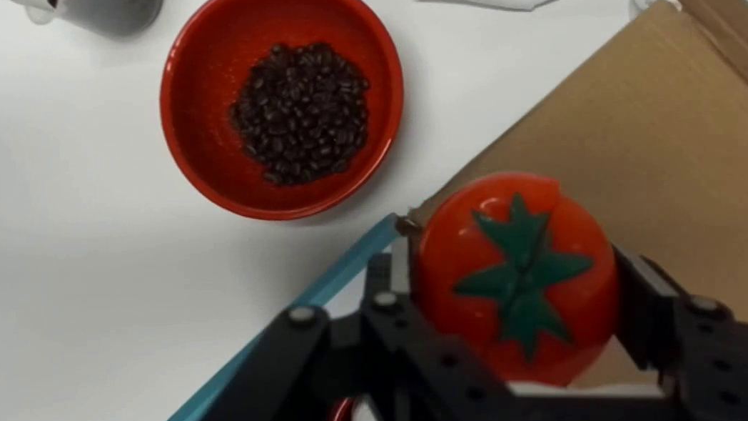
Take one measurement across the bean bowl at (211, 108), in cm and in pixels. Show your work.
Real size ≈ 16.3 cm
Edge pixels: (159, 97), (403, 97)
Size in the image = 403 − 159 = 244 px
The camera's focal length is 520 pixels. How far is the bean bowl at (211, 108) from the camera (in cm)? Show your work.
Depth = focal length × real size / size in the image = 520 × 16.3 / 244 = 34.7 cm
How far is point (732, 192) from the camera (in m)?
0.22
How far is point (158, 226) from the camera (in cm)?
40.0
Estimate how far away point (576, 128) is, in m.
0.22
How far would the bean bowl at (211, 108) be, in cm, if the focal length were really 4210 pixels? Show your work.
Depth = focal length × real size / size in the image = 4210 × 16.3 / 244 = 281.2 cm
